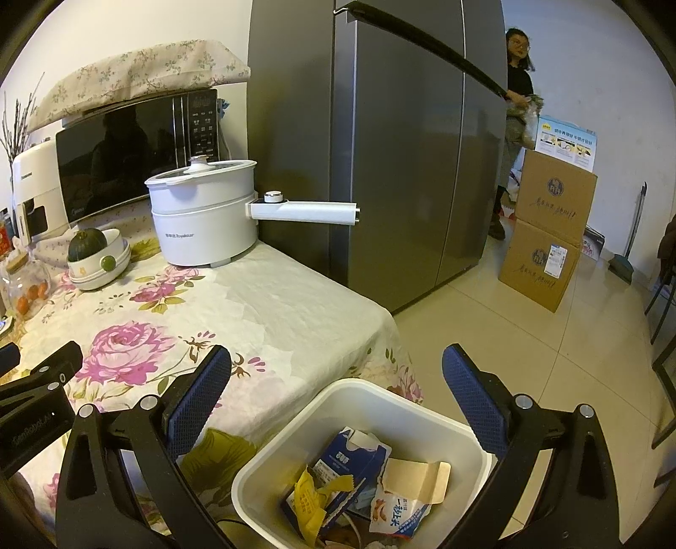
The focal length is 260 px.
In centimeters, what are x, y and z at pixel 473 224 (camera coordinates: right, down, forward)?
(52.5, -20.0, 90.0)

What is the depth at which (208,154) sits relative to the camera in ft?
1.80

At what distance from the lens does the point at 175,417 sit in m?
0.06

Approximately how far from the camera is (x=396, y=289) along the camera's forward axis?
0.73 meters

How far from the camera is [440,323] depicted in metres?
0.79

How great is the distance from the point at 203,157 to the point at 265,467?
52.7 cm

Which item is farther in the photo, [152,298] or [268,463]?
[152,298]

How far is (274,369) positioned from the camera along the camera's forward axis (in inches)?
10.45

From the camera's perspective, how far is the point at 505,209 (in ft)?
6.38

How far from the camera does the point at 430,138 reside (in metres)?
0.55

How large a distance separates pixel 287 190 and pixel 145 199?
40.2cm

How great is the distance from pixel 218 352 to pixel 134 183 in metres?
0.63

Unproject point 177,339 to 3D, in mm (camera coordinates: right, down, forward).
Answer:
(-213, 84, 290)

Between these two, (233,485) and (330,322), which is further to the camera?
(330,322)

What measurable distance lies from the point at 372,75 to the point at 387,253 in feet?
1.35

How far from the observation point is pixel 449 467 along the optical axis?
260mm

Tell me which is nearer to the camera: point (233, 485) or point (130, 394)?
point (233, 485)

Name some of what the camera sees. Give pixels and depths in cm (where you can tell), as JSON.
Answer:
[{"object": "white bin", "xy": [442, 422], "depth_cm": 25.4}, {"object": "counter", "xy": [275, 296], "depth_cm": 38.6}, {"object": "trash", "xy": [355, 477]}]
